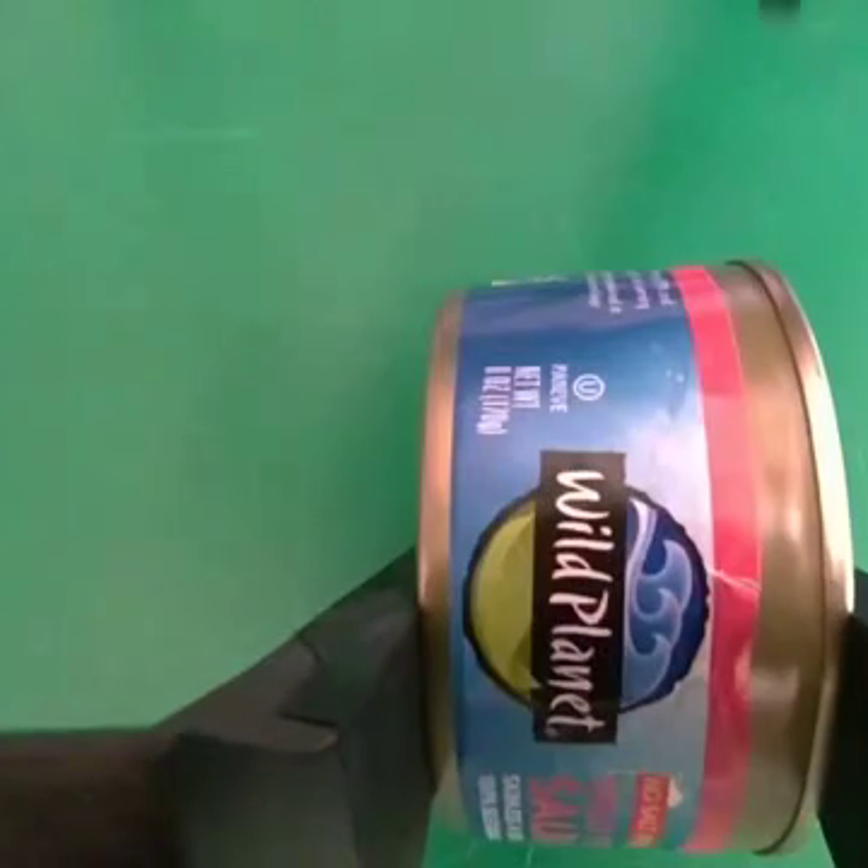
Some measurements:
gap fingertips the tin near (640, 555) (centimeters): 3
